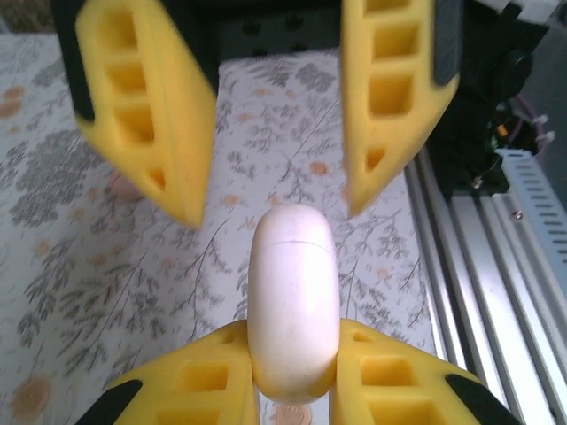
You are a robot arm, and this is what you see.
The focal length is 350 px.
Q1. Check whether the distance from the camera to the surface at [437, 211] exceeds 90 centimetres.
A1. no

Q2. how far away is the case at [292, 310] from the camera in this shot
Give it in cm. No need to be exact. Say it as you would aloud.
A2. seven centimetres

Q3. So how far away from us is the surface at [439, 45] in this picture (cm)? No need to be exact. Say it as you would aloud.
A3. eight centimetres

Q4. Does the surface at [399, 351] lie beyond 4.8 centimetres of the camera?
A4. yes

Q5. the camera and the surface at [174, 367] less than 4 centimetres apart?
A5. no

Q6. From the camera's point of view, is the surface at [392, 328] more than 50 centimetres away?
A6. no

